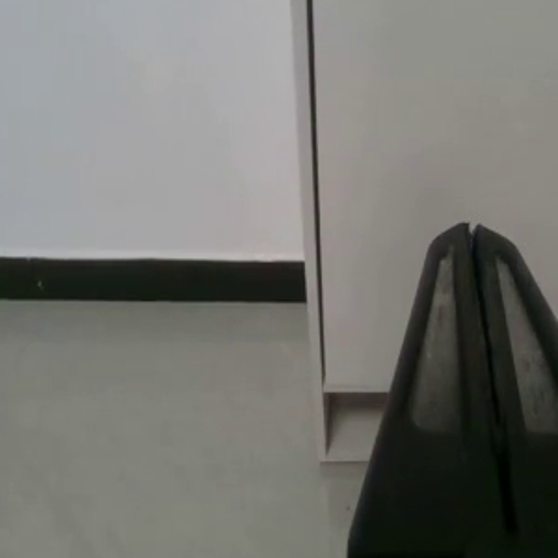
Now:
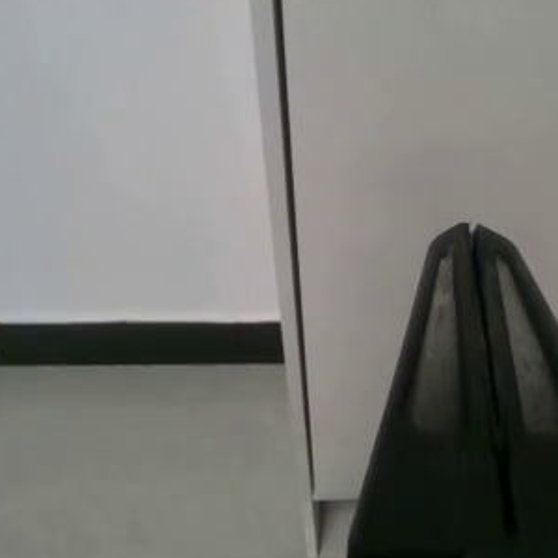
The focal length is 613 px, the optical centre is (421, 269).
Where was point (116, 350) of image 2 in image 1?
[145, 286]
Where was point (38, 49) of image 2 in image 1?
[89, 4]
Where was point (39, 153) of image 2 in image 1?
[85, 99]
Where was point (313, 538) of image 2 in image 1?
[323, 435]
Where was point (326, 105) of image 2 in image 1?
[347, 15]
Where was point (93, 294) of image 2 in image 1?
[126, 232]
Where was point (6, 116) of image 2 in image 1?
[58, 64]
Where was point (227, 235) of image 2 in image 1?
[247, 177]
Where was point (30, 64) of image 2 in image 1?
[81, 17]
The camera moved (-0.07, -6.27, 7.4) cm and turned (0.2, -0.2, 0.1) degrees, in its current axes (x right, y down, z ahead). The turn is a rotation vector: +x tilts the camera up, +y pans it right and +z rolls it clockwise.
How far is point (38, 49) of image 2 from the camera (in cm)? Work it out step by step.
In image 1: (89, 4)
Lens distortion: small
Corrected for the turn = (89, 4) rotated by (-0.2, 0.2, -0.1) degrees = (92, 8)
Parallax in x = 92 - 38 = 54 px
Pixels from centre = 92 - 421 = -329 px
Depth = (focal length · move right - pixels from centre · move ahead) / parallax = (613 · (-0.07) - (-329) · 7.4) / 54 = (-42.91 - (-2434.6)) / 54 = 2391.69 / 54 = 44.3 cm
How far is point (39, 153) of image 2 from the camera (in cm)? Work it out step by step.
In image 1: (85, 99)
Lens distortion: small
Corrected for the turn = (85, 99) rotated by (-0.2, 0.2, -0.1) degrees = (88, 102)
Parallax in y = 102 - 153 = -51 px
Pixels from centre = 102 - 269 = -167 px
Depth = (focal length · move down - pixels from centre · move ahead) / parallax = (613 · (-6.27) - (-167) · 7.4) / (-51) = (-3843.51 - (-1235.8)) / (-51) = -2607.71 / (-51) = 51.1 cm
